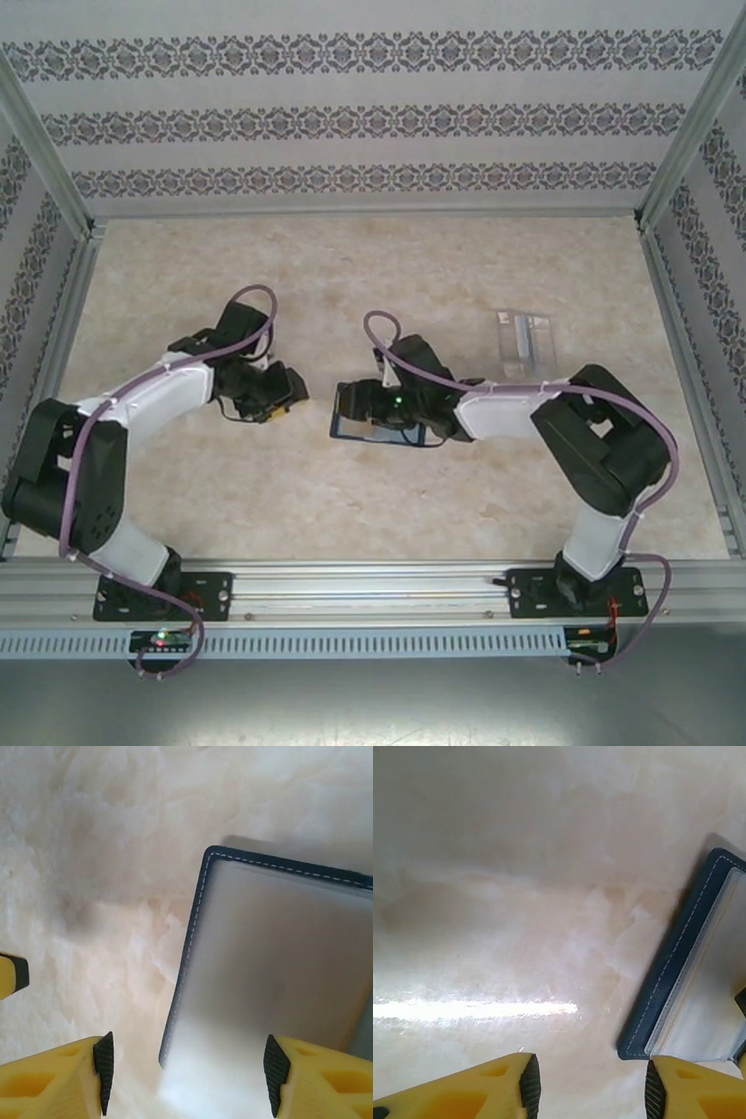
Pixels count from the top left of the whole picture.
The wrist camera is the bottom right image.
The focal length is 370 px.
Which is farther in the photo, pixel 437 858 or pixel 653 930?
pixel 653 930

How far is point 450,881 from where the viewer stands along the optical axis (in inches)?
4.52

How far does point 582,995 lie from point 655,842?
0.223 feet

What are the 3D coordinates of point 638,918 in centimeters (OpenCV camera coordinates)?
(3.3, -0.6, 15.0)

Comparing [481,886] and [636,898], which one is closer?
[481,886]

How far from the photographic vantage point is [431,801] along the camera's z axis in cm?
10.5

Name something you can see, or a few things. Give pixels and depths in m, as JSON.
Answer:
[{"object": "open card holder", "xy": [731, 961], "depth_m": 0.171}]

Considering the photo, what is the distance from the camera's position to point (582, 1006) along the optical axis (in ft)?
0.505

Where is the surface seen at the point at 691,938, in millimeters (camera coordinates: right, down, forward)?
(58, 3, 157)

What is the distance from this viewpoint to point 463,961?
0.125 metres

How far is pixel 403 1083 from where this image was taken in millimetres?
131

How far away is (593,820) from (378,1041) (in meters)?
0.102

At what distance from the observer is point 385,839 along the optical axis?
4.09 inches

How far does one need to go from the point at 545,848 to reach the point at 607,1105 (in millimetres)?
134

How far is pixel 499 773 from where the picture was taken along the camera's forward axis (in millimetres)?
110

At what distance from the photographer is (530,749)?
0.111 meters

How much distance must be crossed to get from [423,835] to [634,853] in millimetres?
74
